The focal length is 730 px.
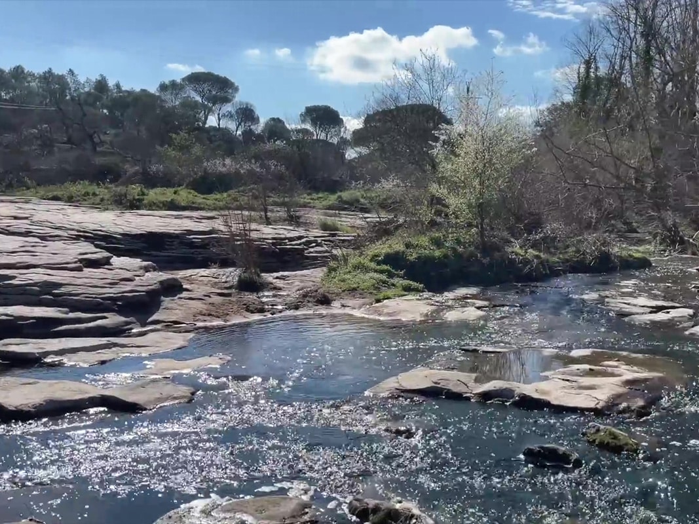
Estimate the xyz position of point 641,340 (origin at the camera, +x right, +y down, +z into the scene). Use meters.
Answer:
(5.24, 1.41, 13.11)

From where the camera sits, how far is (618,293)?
18535 millimetres

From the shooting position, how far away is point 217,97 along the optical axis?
2981 inches

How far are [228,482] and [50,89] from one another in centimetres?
7198

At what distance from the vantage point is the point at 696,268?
2296 cm

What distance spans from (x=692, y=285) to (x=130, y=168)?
1446 inches

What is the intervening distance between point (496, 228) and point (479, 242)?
3.78 ft

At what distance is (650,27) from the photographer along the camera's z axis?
7.49 m

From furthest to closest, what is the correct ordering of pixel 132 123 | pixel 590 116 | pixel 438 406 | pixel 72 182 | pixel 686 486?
pixel 132 123 → pixel 72 182 → pixel 590 116 → pixel 438 406 → pixel 686 486

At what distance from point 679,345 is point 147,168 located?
1469 inches

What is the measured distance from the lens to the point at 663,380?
10.2m

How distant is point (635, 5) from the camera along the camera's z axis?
25.0 feet

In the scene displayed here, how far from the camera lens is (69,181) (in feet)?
131

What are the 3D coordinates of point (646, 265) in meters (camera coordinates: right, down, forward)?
(9.98, 0.12, 24.47)

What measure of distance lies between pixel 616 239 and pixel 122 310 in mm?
19125

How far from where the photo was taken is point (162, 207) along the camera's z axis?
105 feet

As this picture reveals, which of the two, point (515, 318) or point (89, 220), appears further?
point (89, 220)

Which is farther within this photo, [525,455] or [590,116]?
[590,116]

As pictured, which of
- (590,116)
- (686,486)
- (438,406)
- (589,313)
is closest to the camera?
(686,486)

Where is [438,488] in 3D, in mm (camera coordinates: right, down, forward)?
(846, 2148, 6956)

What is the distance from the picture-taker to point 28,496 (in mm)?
6801

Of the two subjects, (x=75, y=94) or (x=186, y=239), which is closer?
(x=186, y=239)

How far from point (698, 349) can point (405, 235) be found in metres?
12.0
